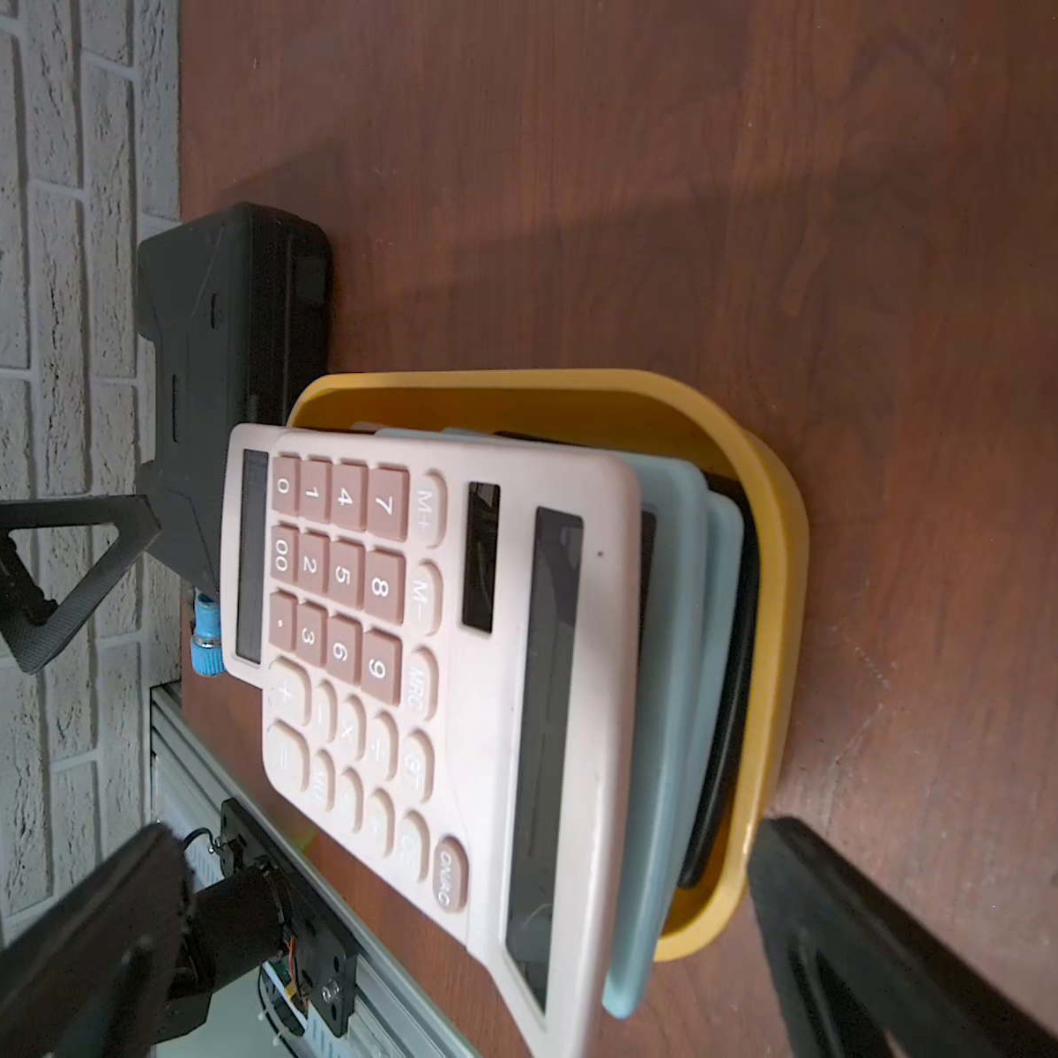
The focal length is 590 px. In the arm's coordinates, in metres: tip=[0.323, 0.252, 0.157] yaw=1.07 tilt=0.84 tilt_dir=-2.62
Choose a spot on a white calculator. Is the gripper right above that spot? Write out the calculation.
White calculator: pixel (428, 570)
Where the gripper would land: (601, 776)
Offset right in the image: about -0.053 m
Offset up in the image: about 0.035 m
Image right, in the arm's axes = (cos(yaw), sin(yaw)) = (cos(1.07), sin(1.07)) = (0.480, 0.877)
Image up, in the arm's axes = (-sin(yaw), cos(yaw)) = (-0.877, 0.480)
Move = offset right * image right + offset up * image up = -0.053 * (0.480, 0.877) + 0.035 * (-0.877, 0.480) = (-0.056, -0.030) m
Target = tip + move = (0.323, 0.252) + (-0.056, -0.030) = (0.267, 0.222) m
Length of the move = sqrt((-0.056)^2 + (-0.030)^2) = 0.064 m
Lined up (within 0.02 m)? 0.064 >= 0.02, so no
